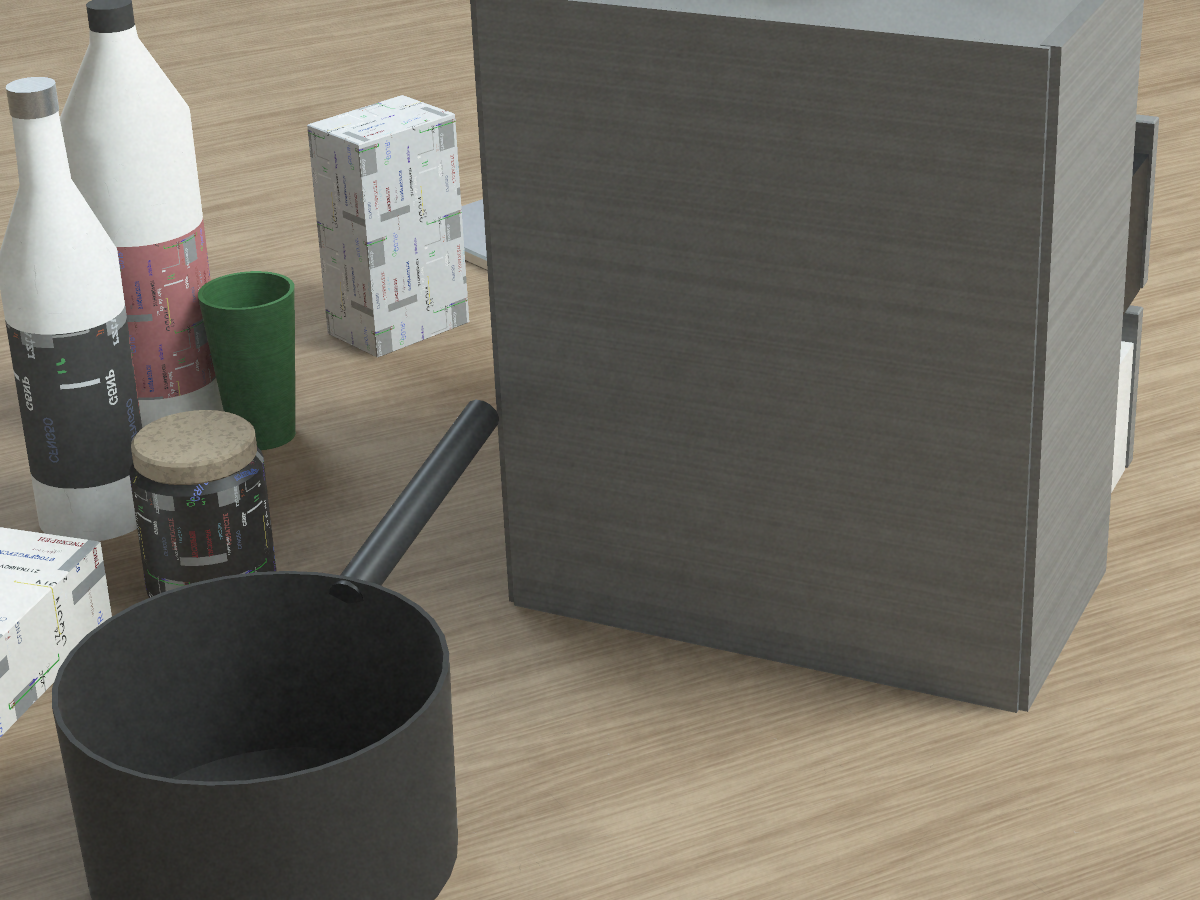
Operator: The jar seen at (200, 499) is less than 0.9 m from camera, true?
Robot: no
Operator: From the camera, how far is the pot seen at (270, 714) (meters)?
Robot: 1.34
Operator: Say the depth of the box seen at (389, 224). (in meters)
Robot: 1.79
